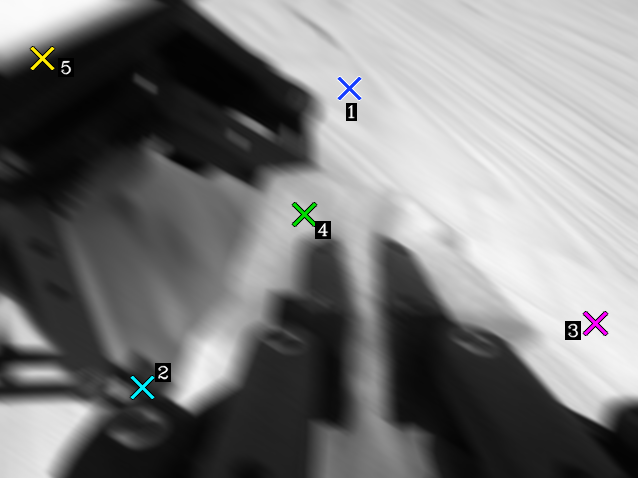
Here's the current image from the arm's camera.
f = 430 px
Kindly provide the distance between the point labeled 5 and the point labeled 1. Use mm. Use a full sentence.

The real-world distance between the point labeled 5 and the point labeled 1 is approximately 164 mm.

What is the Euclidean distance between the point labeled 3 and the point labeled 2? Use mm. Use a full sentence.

A string stretched from the point labeled 3 to the point labeled 2 would measure 141 mm.

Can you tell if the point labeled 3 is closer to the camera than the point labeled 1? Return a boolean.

true

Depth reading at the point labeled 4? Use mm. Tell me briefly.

The scene depth at the point labeled 4 is 89 mm.

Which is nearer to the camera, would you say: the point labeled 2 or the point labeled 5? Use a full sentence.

In this photo, of the point labeled 2 and the point labeled 5, the one closer to the camera is the point labeled 5.

